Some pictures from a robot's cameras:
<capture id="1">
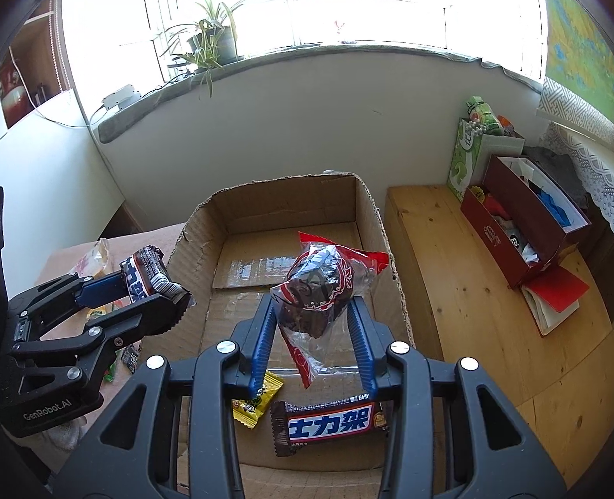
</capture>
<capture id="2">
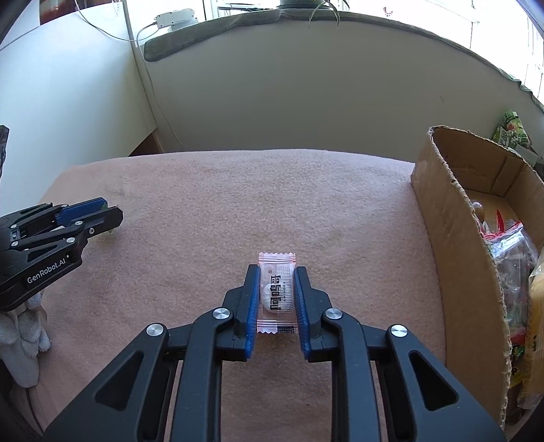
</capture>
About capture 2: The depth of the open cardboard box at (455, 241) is 93 millimeters.
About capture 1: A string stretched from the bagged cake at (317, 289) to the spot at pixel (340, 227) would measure 166 millimeters.
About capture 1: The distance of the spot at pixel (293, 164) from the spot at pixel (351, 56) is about 347 millimeters.
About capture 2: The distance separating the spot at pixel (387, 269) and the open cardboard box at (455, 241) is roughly 51 millimeters.
